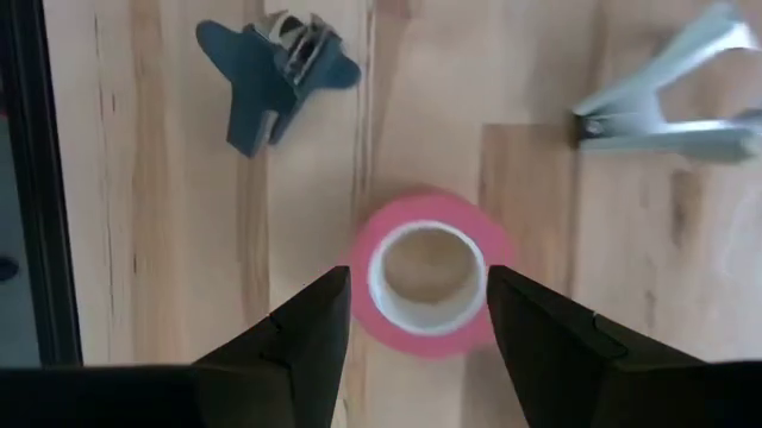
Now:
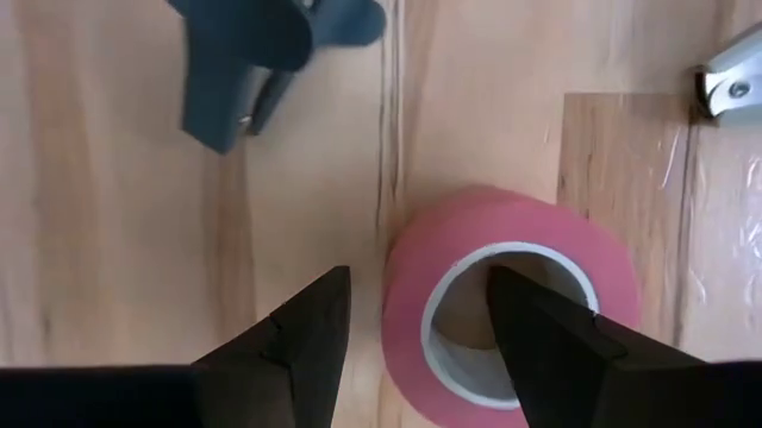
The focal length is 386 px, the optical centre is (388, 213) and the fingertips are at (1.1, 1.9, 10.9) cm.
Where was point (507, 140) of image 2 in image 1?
[443, 155]
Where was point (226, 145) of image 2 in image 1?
[253, 153]
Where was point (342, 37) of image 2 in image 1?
[329, 82]
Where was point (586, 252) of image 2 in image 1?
[478, 233]
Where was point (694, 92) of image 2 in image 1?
[575, 125]
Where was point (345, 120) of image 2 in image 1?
[332, 137]
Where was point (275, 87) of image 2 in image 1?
[284, 118]
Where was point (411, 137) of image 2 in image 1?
[376, 150]
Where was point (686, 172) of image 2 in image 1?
[571, 181]
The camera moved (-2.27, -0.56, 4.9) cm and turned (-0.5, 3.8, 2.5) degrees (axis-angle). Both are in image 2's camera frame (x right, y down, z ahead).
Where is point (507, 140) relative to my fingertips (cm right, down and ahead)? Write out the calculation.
Match in image 1: (443, 155)
Lens distortion: small
With the camera's turn undone = (443, 155) rotated by (0.5, -3.8, -2.5) degrees = (415, 150)
Shift in x = 415 - 507 = -92 px
Pixels from centre = 415 - 388 = 27 px
Depth = (focal length * move right - pixels from centre * move ahead) / shift = (386 * (-2.27) - 27 * 4.9) / (-92) = (-876.22 - 132.3) / (-92) = -1008.52 / (-92) = 11.0 cm
Right of the camera = (x - centre x) * depth / focal length = (507 - 388) * 11.0 / 386 = 3.4 cm
Down from the camera = (y - centre y) * depth / focal length = (140 - 213) * 11.0 / 386 = -2.1 cm
Offset = (right, down, depth) - fingertips = (3.4, -2.1, 11.0) - (1.1, 1.9, 10.9) = (2.3, -4.0, 0.1) cm
Would closing now pinch that exact spot? no
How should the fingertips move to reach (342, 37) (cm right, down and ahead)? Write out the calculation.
Match in image 1: (329, 82)
Lens distortion: small
With the camera's turn undone = (329, 82) rotated by (0.5, -3.8, -2.5) degrees = (296, 80)
Shift in x = 296 - 342 = -46 px
Pixels from centre = 296 - 388 = -92 px
Depth = (focal length * move right - pixels from centre * move ahead) / shift = (386 * (-2.27) - (-92) * 4.9) / (-46) = (-876.22 - (-450.8)) / (-46) = -425.42 / (-46) = 9.2 cm
Right of the camera = (x - centre x) * depth / focal length = (342 - 388) * 9.2 / 386 = -1.1 cm
Down from the camera = (y - centre y) * depth / focal length = (37 - 213) * 9.2 / 386 = -4.2 cm
Offset = (right, down, depth) - fingertips = (-1.1, -4.2, 9.2) - (1.1, 1.9, 10.9) = (-2.2, -6.1, -1.7) cm
Would closing now pinch that exact spot? no
